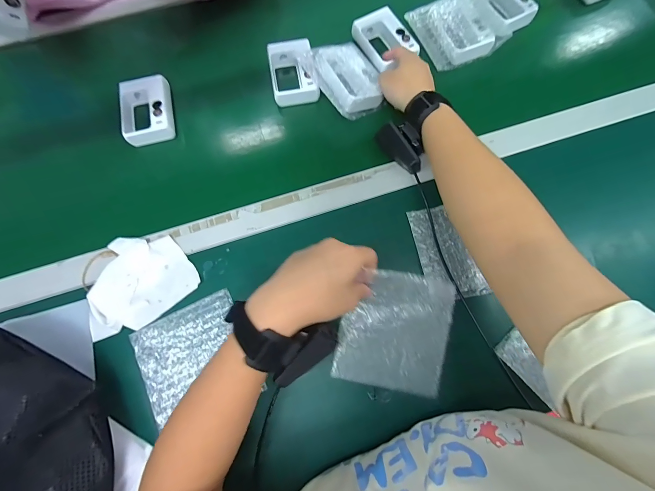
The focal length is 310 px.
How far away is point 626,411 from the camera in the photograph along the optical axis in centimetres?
17.5

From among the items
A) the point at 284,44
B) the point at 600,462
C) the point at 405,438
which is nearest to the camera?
the point at 600,462

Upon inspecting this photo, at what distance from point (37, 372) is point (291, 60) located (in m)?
0.497

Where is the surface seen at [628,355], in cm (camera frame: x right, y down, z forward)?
(18.6, 6.8, 18.9)

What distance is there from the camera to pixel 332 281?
0.279 m

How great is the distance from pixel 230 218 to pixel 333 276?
192 mm

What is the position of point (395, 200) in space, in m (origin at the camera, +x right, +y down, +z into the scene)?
(0.092, -0.061, 0.417)

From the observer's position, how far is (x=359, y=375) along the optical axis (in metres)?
0.323

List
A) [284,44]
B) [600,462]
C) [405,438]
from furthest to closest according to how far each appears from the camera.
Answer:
[284,44] > [405,438] > [600,462]

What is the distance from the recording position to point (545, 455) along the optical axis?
20.6cm

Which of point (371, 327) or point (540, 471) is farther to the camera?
point (371, 327)

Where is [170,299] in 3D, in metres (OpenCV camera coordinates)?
(-0.193, 0.067, 0.376)

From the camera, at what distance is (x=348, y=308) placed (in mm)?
285

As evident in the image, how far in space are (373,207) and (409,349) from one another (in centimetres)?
19.3

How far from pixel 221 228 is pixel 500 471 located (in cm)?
36.6

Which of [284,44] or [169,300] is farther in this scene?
[284,44]

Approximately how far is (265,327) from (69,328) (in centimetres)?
29.2

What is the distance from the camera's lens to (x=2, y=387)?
0.968ft

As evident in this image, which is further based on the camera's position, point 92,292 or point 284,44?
point 284,44

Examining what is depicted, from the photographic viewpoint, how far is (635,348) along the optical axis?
0.190m

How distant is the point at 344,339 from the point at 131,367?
246 mm

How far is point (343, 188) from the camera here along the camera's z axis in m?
0.411

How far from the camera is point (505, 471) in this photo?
21.4 cm
